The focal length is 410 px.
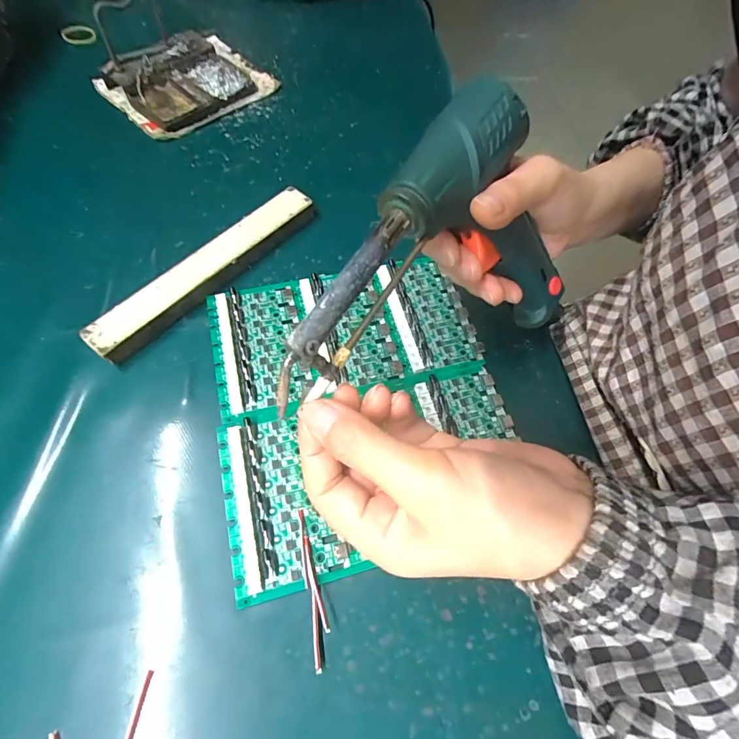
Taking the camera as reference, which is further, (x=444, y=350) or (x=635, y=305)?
(x=444, y=350)

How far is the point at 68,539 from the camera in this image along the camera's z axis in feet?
0.759

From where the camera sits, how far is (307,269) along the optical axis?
1.099 feet

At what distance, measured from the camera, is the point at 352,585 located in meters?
0.230

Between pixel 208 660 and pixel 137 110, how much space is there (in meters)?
0.468

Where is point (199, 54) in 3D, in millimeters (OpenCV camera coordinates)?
(-179, -331, 430)

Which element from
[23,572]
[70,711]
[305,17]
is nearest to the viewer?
[70,711]

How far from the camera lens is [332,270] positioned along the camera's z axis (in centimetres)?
33.5

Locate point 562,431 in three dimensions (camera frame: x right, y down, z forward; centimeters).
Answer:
(12.7, 4.1, 27.0)

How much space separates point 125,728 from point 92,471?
133 mm

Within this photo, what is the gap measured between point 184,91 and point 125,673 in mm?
487

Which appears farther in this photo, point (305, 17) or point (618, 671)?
point (305, 17)

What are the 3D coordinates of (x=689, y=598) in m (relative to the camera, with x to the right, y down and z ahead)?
(0.105, 0.075, 0.134)

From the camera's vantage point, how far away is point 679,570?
5.59 inches

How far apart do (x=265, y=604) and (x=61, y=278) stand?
28.2 centimetres

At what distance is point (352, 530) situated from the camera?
17.9 cm

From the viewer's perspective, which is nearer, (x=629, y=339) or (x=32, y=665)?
(x=32, y=665)

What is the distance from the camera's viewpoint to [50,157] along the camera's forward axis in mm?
372

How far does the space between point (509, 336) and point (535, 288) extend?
5.6 centimetres

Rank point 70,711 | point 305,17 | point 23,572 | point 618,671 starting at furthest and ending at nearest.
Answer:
point 305,17 > point 23,572 > point 70,711 > point 618,671

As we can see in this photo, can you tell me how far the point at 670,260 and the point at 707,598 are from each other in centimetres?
17.0

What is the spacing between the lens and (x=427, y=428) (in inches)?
8.45

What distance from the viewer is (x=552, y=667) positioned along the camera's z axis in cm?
19.5
